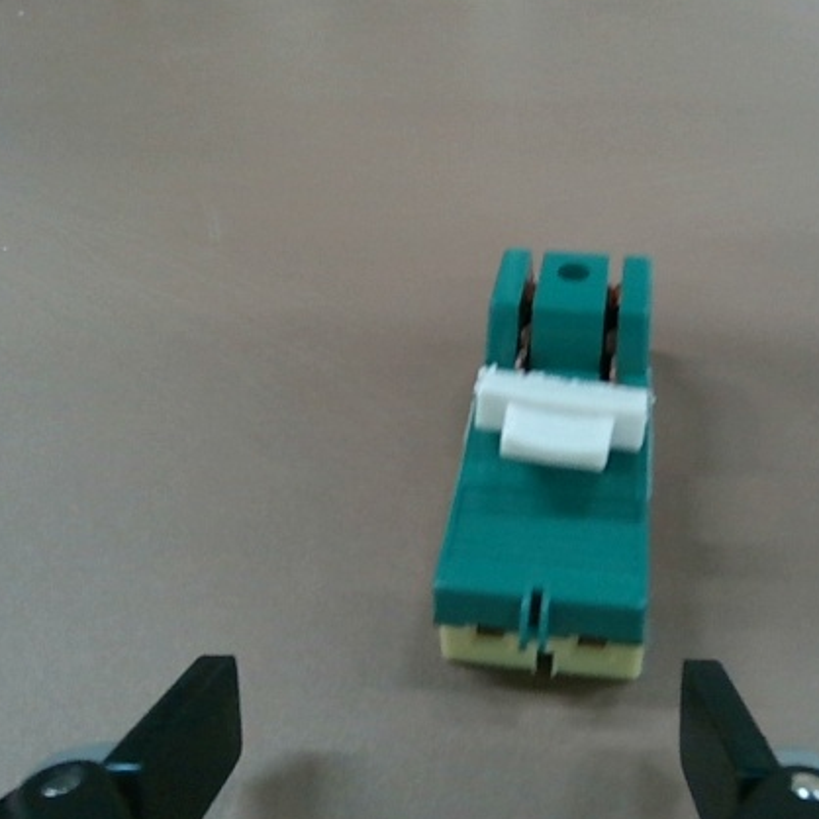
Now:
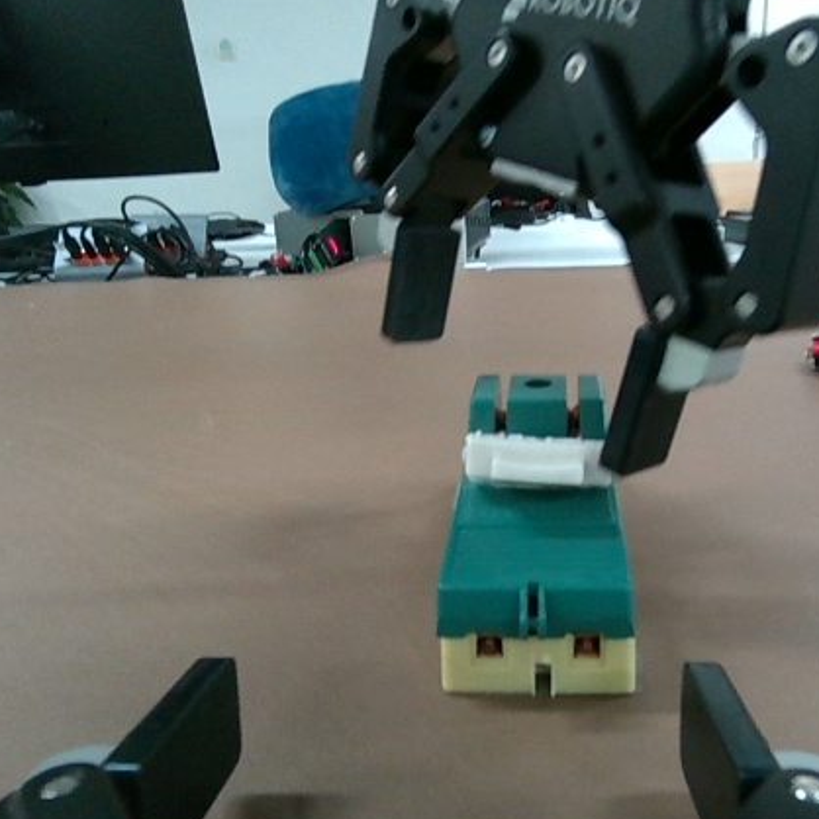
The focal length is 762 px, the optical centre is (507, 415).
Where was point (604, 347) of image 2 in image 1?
[673, 121]
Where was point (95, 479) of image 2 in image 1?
[98, 308]
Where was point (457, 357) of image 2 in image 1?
[499, 121]
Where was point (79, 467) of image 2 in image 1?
[81, 289]
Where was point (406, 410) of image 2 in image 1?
[435, 217]
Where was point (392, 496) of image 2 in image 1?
[410, 359]
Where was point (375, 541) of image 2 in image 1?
[387, 428]
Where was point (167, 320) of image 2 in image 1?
[174, 46]
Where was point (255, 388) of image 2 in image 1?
[269, 171]
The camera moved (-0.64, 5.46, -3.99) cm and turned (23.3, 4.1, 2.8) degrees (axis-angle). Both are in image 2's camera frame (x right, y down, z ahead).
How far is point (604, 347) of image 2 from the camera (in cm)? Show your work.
In image 1: (673, 121)
Lens distortion: small
With the camera's turn undone = (673, 121) rotated by (-23.3, -4.1, -2.8) degrees = (601, 440)
Parallax in y = 440 − 347 = 93 px
Pixels from centre = 440 − 415 = 25 px
Depth = (focal length × move down − pixels from centre × move ahead) / parallax = (762 × 5.46 − 25 × (-3.99)) / 93 = (4160.52 − (-99.75)) / 93 = 4260.27 / 93 = 45.8 cm
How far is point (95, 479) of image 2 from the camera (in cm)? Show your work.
In image 1: (98, 308)
Lens distortion: small
With the camera's turn undone = (98, 308) rotated by (-23.3, -4.1, -2.8) degrees = (12, 649)
Parallax in y = 649 − 479 = 170 px
Pixels from centre = 649 − 415 = 234 px
Depth = (focal length × move down − pixels from centre × move ahead) / parallax = (762 × 5.46 − 234 × (-3.99)) / 170 = (4160.52 − (-933.66)) / 170 = 5094.18 / 170 = 30.0 cm
